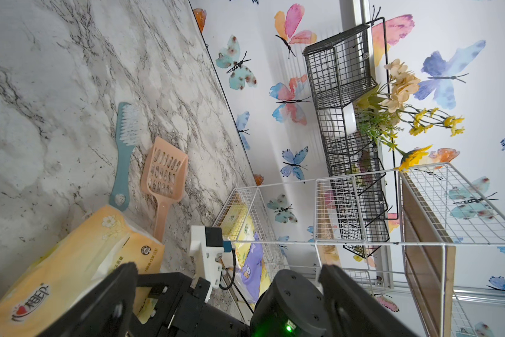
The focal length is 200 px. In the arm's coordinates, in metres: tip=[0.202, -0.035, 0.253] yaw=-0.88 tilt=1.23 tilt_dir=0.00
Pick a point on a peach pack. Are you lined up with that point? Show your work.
Peach pack: at (73, 266)
Going straight down, the gripper lands at: (16, 254)
Error right in the image ≈ 0.021 m
Error up in the image ≈ -0.009 m
Image right, in the arm's axes = (cos(yaw), sin(yaw)) = (cos(-0.88), sin(-0.88)) = (0.637, -0.771)
Image up, in the arm's axes = (-sin(yaw), cos(yaw)) = (0.771, 0.637)
Move = error right · image right + error up · image up = 0.021 · (0.637, -0.771) + (-0.009) · (0.771, 0.637) = (0.006, -0.022) m
New position = tip + move = (0.202, -0.035) + (0.006, -0.022) = (0.208, -0.057) m
Distance to move = √(0.006² + (-0.022)²) = 0.023 m
Lined up (within 0.02 m)? 0.023 ≥ 0.02, so no
